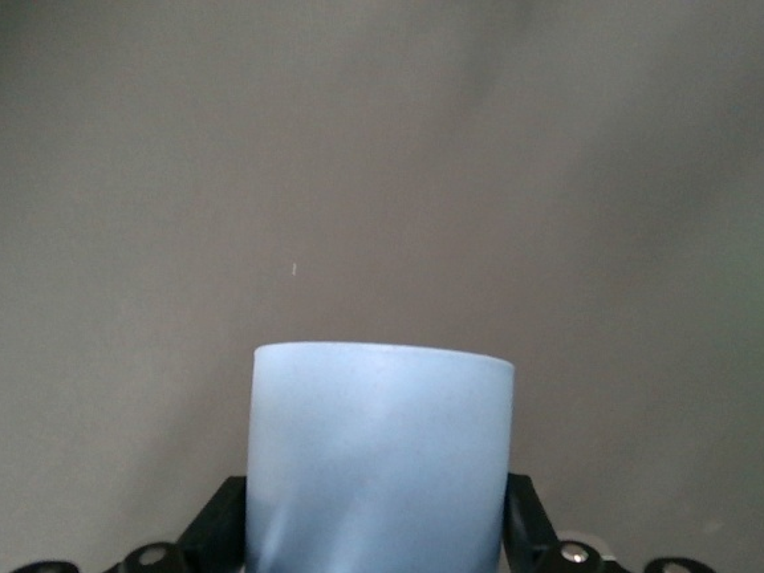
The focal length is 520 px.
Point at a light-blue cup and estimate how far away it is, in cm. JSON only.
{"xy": [378, 450], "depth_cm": 11.4}
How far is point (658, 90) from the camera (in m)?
0.447
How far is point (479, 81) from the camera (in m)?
0.445
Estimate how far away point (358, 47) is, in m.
0.437
